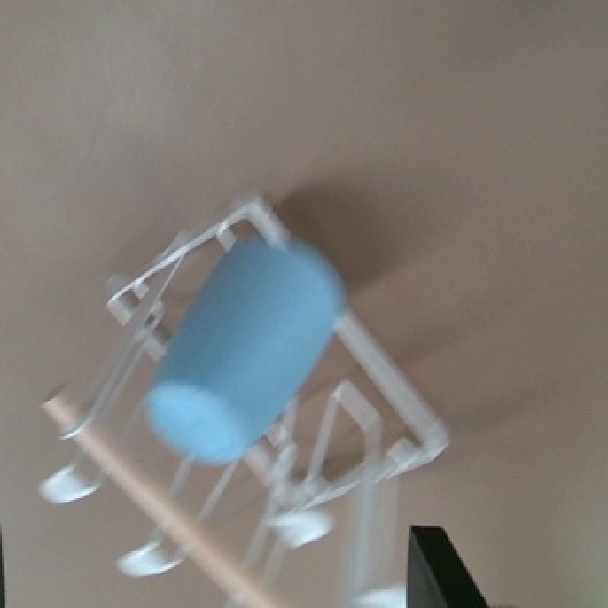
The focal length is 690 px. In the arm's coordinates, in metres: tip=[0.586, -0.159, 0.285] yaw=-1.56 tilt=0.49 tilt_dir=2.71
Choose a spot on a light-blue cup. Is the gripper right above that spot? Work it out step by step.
Light-blue cup: at (243, 350)
Going straight down, the gripper lands at: (336, 171)
Gap right in the picture: about -0.027 m
Gap up in the picture: about -0.044 m
Picture right, in the arm's axes = (cos(yaw), sin(yaw)) = (cos(-1.56), sin(-1.56)) = (0.011, -1.000)
Picture up, in the arm's axes = (-sin(yaw), cos(yaw)) = (1.000, 0.011)
Move = gap right * picture right + gap up * picture up = -0.027 * (0.011, -1.000) + (-0.044) * (1.000, 0.011) = (-0.044, 0.027) m
New position = tip + move = (0.586, -0.159) + (-0.044, 0.027) = (0.542, -0.132) m
Length of the move = sqrt((-0.044)^2 + 0.027^2) = 0.052 m
Lined up (within 0.02 m)? 0.052 >= 0.02, so no
